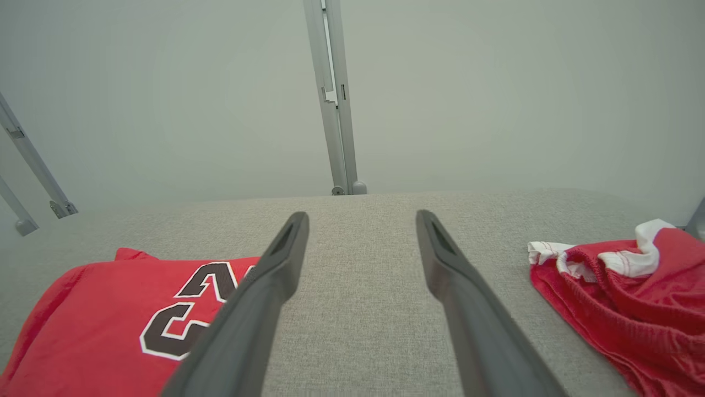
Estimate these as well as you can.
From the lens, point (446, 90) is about 0.630 m away.
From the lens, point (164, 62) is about 0.675 m away.
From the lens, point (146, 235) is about 0.407 m away.
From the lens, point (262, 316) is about 0.070 m away.
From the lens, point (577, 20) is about 0.528 m away.
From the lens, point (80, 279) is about 0.268 m away.
